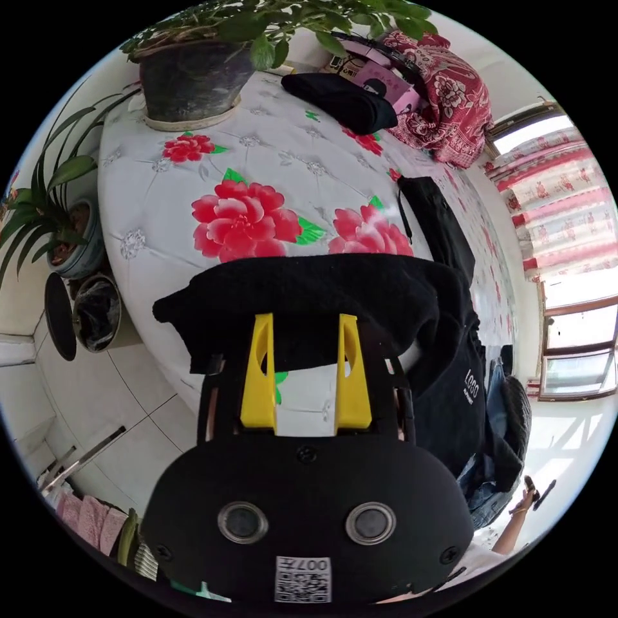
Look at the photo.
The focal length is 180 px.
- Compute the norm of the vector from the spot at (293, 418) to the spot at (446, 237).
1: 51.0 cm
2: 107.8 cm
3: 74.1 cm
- 1: 51.0 cm
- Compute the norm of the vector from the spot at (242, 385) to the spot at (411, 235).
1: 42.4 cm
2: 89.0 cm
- 1: 42.4 cm
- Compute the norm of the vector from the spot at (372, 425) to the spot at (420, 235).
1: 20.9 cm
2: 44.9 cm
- 2: 44.9 cm
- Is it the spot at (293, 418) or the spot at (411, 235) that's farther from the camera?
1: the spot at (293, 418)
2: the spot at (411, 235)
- 2: the spot at (411, 235)
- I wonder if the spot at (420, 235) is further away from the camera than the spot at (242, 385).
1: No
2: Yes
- 2: Yes
